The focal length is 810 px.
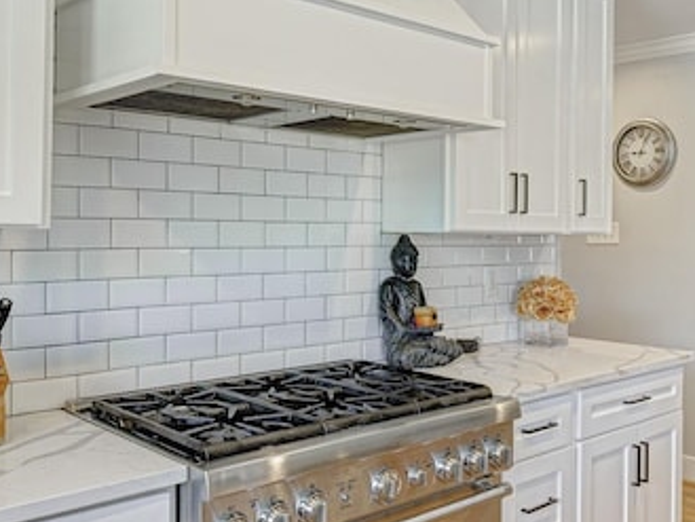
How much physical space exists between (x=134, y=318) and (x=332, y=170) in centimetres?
79

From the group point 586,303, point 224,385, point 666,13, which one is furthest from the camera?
point 586,303

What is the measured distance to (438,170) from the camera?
2525 millimetres

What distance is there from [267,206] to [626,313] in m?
2.87

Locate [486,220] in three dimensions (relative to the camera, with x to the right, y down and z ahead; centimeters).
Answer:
(45, -13, 260)

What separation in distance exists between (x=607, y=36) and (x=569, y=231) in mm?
816

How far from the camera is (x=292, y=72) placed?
1.80m

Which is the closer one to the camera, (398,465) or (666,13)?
(398,465)

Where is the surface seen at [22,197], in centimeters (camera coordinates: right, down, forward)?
(-64, -13, 166)

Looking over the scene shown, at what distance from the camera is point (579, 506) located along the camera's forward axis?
2.48 m

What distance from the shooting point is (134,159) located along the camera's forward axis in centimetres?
214

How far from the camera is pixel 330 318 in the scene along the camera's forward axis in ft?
8.50

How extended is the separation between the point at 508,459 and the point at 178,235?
3.48ft

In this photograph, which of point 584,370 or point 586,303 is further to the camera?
point 586,303

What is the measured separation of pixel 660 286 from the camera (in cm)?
442

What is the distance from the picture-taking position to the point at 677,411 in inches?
113

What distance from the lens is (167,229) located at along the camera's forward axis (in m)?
2.21

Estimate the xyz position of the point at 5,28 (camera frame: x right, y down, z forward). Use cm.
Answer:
(-66, -45, 164)

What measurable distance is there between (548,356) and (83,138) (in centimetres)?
168

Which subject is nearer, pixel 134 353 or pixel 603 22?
pixel 134 353

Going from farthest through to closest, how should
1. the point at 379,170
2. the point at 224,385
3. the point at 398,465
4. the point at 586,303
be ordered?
the point at 586,303 → the point at 379,170 → the point at 224,385 → the point at 398,465

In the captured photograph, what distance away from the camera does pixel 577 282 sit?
4.83 m

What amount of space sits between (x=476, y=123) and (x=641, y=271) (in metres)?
2.69
